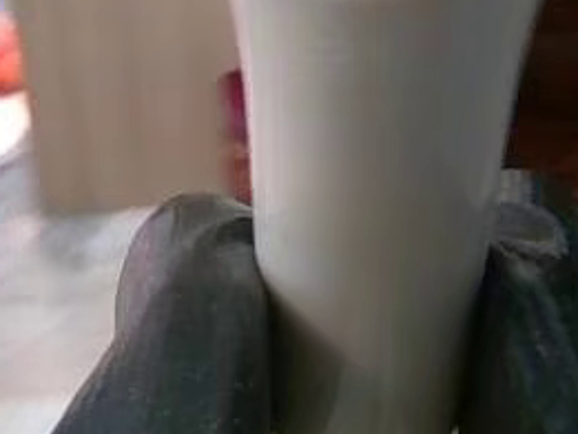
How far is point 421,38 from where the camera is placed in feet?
0.20

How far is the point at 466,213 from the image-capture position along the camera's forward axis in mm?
72

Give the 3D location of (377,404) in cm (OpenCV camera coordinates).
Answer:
(0.8, 1.7, 8.3)

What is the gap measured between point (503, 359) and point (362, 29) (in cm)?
2.9

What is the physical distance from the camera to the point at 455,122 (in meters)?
0.07

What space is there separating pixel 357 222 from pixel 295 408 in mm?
25

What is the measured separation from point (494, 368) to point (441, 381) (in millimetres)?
11

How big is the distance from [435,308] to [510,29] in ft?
0.08

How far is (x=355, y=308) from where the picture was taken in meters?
0.08

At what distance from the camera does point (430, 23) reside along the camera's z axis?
0.06 meters

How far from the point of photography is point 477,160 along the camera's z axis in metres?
0.07

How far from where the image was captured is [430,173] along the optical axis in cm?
6.8

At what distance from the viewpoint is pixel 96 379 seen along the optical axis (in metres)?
0.07

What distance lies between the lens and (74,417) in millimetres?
67

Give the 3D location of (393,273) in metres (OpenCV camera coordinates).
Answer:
(0.008, 0.005, 0.073)

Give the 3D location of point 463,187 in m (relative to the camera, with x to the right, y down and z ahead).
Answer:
(0.014, -0.002, 0.070)
